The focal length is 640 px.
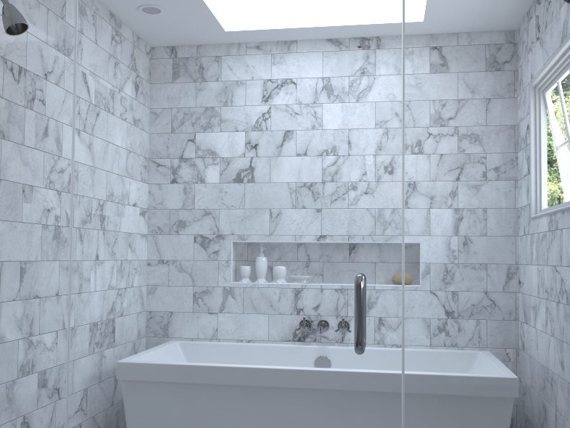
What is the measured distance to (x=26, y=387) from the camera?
4326 mm

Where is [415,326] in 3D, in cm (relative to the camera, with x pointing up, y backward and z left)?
(-95, -542, -110)

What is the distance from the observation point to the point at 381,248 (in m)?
5.81

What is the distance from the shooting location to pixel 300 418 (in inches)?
174

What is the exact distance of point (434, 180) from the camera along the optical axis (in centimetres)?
598

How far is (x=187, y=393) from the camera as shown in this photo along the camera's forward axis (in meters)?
4.56

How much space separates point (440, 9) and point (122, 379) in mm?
4457

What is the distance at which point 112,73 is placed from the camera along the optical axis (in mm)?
6100

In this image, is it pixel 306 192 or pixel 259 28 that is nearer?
pixel 306 192

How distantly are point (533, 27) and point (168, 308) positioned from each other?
4.26m

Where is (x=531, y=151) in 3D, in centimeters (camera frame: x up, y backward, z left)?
(56, -575, -219)

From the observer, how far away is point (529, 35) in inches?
243

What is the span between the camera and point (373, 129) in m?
6.20

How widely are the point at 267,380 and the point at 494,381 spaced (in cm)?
162

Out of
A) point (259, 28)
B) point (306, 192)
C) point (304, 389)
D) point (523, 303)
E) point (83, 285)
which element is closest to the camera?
point (304, 389)

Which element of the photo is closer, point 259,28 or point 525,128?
point 525,128

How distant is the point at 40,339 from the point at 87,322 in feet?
1.50

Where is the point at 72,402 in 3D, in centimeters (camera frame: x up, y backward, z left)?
(-136, -458, 153)

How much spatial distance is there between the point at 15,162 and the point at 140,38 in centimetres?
219

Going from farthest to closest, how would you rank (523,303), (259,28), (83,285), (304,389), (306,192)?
(259,28), (306,192), (523,303), (83,285), (304,389)

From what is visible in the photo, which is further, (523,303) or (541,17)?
(541,17)

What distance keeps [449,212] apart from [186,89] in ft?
9.39

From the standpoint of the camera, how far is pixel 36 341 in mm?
4513
